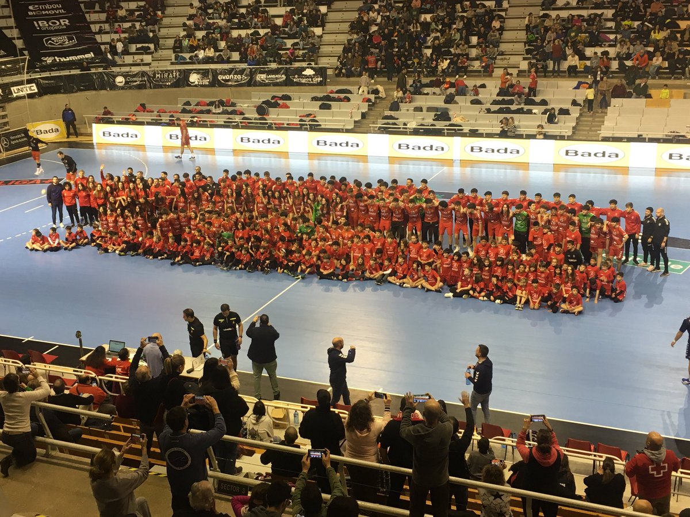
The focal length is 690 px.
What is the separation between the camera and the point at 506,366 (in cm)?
1431

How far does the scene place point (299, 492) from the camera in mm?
6277

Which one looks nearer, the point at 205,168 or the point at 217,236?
the point at 217,236

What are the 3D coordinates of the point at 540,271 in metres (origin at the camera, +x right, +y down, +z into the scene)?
(4.77, 0.32, 16.83)

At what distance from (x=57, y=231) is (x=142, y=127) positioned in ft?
50.0

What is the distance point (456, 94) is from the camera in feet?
116

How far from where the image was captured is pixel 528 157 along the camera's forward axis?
3033 cm

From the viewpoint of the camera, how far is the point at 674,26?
34688 mm

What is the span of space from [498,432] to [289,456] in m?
4.07

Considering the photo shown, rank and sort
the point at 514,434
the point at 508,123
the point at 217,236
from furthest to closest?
the point at 508,123 > the point at 217,236 > the point at 514,434

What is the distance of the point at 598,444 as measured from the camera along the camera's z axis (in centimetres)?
1009

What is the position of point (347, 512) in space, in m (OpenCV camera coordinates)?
(0.02, 2.13, 5.81)

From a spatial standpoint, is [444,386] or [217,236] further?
[217,236]

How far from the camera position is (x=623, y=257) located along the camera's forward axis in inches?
749

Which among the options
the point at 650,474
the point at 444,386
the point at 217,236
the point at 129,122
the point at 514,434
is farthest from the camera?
the point at 129,122

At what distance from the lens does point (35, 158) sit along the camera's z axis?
32.0 m

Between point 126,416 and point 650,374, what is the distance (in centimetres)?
1013

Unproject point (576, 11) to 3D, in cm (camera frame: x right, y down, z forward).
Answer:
(1256, -1340, 3747)

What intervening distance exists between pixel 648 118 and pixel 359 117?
13.7 meters

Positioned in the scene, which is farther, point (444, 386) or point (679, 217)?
point (679, 217)

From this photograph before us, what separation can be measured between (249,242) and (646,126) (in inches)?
767

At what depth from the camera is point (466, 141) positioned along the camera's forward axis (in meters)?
31.3

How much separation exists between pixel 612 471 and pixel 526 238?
38.7 ft
